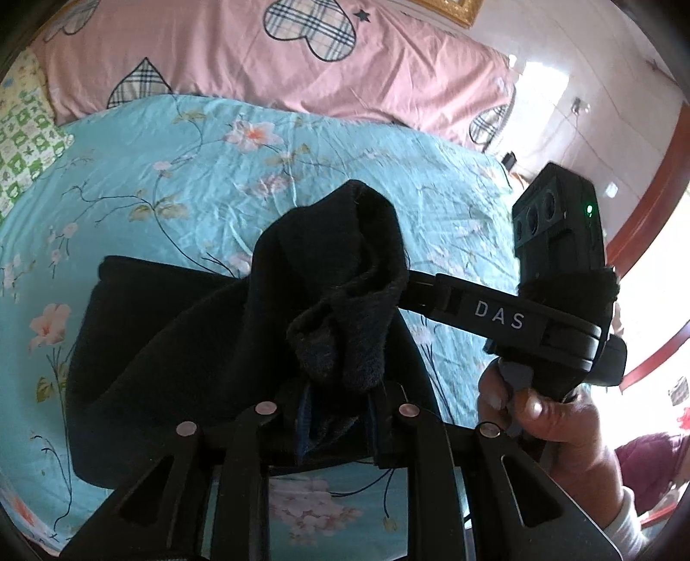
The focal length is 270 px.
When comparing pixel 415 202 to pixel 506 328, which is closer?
pixel 506 328

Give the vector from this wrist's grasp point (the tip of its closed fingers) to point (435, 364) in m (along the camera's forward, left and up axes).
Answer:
(0.081, -0.083, -0.029)

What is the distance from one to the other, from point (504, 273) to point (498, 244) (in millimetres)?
62

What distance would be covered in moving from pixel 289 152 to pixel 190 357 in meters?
0.375

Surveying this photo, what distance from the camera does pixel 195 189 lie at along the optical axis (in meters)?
0.293

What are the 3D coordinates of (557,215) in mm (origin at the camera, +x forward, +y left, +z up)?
(95, -108, 37)

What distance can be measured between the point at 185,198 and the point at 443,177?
0.438 meters

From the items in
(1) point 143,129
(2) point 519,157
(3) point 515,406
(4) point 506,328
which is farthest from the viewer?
(2) point 519,157

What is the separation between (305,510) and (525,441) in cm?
14.2

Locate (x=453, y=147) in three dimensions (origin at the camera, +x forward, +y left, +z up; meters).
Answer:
(0.575, -0.298, 0.371)

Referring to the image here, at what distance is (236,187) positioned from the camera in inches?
12.47

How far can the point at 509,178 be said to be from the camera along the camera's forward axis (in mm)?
628

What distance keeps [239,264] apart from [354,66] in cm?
51.9

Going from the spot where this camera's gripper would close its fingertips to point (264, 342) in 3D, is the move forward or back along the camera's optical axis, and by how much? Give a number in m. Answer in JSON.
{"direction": "back", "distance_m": 0.020}

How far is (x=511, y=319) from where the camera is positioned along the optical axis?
0.254ft

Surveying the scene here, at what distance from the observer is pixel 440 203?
0.384 m

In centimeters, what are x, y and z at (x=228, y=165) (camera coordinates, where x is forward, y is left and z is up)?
(34.0, 16.4, 18.6)

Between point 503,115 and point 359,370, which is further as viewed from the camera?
point 503,115

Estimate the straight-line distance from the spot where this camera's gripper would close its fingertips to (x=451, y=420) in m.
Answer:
0.122

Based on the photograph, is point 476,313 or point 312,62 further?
point 312,62

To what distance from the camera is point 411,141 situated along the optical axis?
1.698 ft

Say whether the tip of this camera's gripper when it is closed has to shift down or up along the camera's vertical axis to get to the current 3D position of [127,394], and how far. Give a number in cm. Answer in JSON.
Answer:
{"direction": "down", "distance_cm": 1.8}

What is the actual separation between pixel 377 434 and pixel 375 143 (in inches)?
20.53

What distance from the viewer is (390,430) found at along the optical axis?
7.1cm

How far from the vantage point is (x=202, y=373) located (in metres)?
0.106

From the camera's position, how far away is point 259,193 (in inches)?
12.55

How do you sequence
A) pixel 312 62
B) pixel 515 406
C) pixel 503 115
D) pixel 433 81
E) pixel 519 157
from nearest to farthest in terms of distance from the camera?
1. pixel 515 406
2. pixel 312 62
3. pixel 433 81
4. pixel 503 115
5. pixel 519 157
